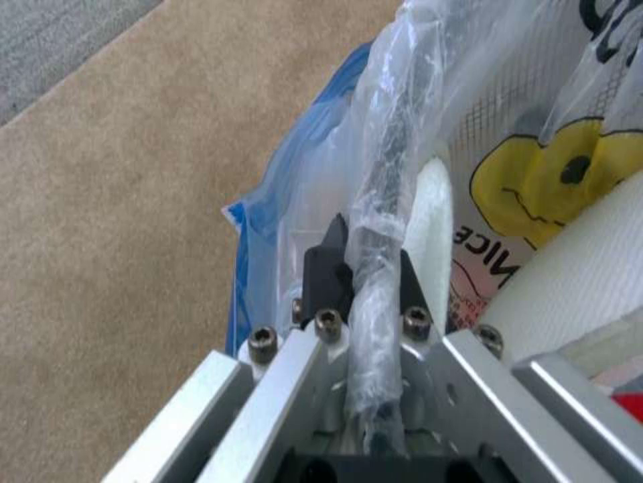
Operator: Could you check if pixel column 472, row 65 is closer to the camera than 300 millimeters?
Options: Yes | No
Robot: Yes
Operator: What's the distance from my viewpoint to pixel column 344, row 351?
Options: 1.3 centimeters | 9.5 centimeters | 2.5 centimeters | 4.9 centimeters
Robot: 9.5 centimeters
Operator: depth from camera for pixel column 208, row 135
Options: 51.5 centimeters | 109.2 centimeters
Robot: 51.5 centimeters
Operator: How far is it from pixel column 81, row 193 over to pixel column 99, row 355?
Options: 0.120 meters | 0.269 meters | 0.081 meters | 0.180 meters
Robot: 0.180 meters
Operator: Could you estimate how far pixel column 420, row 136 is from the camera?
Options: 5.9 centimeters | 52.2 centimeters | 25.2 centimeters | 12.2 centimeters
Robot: 12.2 centimeters
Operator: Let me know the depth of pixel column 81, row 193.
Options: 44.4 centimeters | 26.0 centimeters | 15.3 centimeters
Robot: 44.4 centimeters
